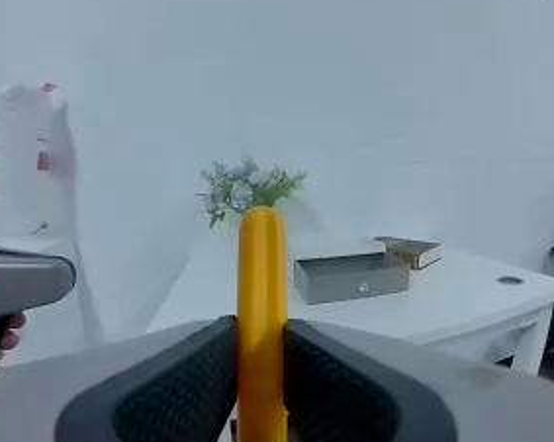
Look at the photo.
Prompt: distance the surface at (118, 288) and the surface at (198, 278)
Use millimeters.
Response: 411 millimeters

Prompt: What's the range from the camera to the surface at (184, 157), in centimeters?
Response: 94.3 centimeters

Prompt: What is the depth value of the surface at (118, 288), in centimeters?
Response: 96.6 centimeters

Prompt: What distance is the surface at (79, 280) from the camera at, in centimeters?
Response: 93.3 centimeters

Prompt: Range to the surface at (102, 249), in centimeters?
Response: 94.3 centimeters

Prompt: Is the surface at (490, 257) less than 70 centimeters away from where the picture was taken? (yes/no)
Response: no

